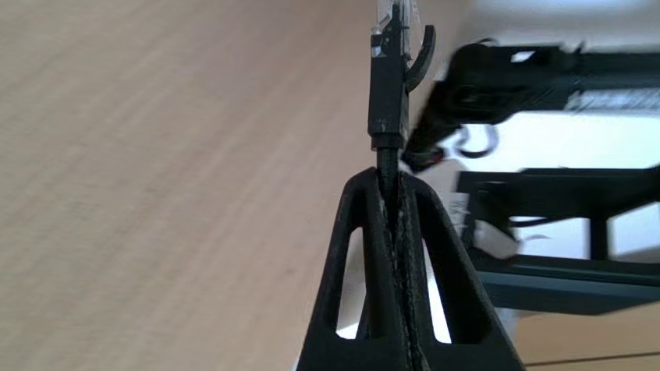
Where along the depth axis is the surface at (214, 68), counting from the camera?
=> approximately 36.1 cm
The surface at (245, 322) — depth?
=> approximately 30.5 cm
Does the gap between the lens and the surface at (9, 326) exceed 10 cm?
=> yes
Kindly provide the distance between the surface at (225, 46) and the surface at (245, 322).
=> approximately 19.7 cm
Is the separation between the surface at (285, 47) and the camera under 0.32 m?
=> no
